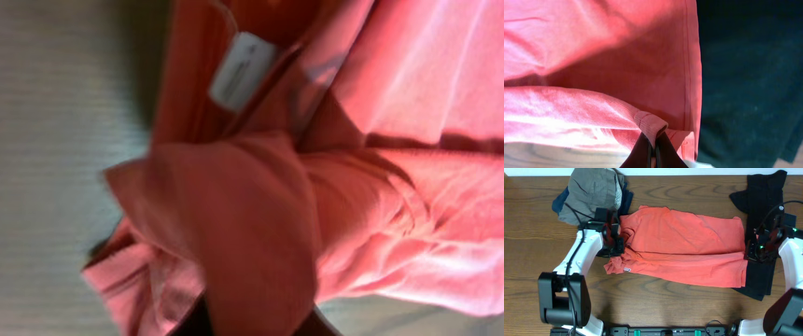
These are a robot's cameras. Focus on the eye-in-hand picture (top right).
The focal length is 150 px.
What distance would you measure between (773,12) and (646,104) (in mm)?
157

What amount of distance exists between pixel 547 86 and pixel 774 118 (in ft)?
0.983

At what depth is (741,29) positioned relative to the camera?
0.145 meters

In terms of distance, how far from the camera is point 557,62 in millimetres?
208

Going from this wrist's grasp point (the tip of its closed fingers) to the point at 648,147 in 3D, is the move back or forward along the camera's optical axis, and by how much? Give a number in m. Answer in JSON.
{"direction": "back", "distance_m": 0.027}

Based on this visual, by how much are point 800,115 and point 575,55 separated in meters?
0.273

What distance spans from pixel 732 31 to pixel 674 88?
8.3 centimetres

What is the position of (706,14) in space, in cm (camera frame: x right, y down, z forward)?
(5.3, -6.7, 14.8)

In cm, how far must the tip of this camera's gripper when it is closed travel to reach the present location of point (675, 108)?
9.1

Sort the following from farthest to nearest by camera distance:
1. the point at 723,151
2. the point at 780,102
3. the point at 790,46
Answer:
the point at 723,151 → the point at 780,102 → the point at 790,46

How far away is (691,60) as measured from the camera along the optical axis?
163mm

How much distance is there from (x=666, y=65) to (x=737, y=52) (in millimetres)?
74

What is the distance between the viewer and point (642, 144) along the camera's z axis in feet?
0.228

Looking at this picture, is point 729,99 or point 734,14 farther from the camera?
point 729,99

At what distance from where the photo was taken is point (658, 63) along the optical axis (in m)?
0.174

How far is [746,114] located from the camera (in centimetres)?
17.3

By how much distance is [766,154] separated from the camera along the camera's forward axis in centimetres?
18.1

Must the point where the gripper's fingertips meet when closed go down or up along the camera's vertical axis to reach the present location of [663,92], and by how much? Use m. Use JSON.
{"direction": "up", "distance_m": 0.024}

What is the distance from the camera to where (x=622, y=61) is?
18.5 cm

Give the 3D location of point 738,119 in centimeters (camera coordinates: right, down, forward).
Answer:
(10.1, 4.2, 17.6)

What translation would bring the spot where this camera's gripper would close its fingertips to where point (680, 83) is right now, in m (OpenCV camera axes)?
(0.032, -0.034, 0.078)

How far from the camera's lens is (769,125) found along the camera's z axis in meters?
0.172

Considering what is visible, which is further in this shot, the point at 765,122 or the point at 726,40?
the point at 765,122

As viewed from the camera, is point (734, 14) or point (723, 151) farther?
point (723, 151)

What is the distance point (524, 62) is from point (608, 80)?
0.456ft

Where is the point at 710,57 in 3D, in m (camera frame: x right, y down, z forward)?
(0.061, -0.027, 0.159)

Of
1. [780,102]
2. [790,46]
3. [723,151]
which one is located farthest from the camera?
[723,151]
